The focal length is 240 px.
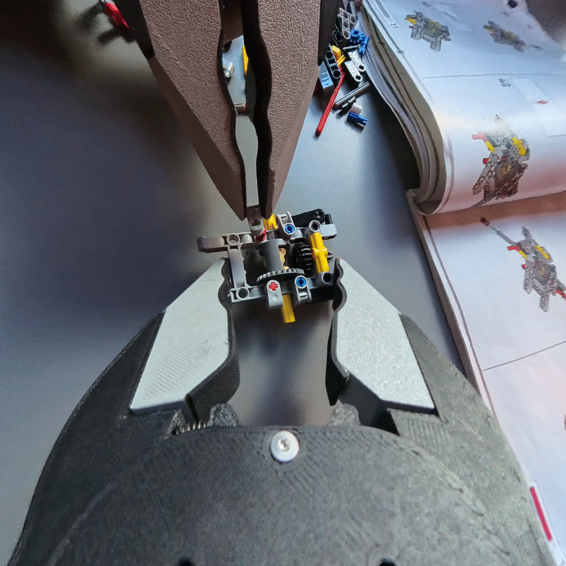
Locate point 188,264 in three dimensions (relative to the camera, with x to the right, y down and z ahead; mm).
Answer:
(-59, -12, 149)

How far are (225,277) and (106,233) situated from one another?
87 mm

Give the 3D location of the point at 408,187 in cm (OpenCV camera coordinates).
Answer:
(9.9, -7.5, 18.8)

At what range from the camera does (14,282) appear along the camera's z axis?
131 mm

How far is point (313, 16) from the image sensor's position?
8.6 centimetres

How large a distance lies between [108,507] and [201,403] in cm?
2.5

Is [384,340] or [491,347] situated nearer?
[384,340]

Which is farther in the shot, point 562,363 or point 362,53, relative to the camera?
point 362,53

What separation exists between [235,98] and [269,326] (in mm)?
169

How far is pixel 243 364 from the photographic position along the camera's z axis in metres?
0.14

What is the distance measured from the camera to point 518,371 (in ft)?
0.55

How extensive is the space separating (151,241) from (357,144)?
0.17 metres

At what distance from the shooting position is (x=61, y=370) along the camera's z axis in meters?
0.13

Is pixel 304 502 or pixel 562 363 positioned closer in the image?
pixel 304 502

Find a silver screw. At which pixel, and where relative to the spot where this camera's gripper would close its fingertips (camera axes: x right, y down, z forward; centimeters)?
(285, 445), offset (0.1, 5.0, -10.0)

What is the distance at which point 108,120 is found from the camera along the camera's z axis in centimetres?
15.7

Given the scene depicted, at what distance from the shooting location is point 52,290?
13.3 centimetres

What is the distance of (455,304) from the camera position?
16.8cm
